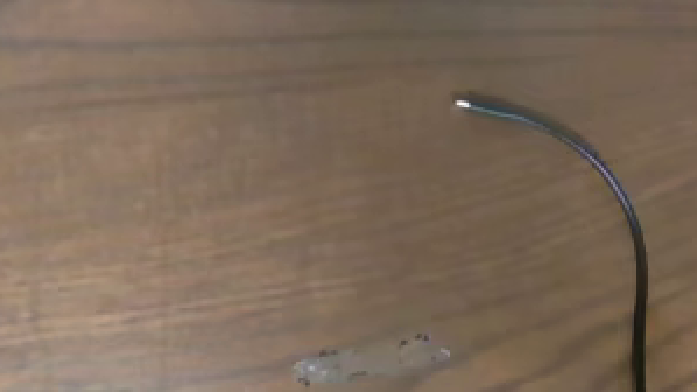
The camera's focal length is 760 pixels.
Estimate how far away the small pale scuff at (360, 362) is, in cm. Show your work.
True span ≈ 8.1 cm
Endpoints: (294, 376), (445, 346)
Apparent span = sqrt((445 - 294)^2 + (376 - 346)^2) = 154 px
Distance = focal length * true span / apparent span = 760 * 8.1 / 154 = 40.0 cm
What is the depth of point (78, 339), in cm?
38.9
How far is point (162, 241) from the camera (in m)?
0.40
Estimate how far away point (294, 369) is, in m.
0.39
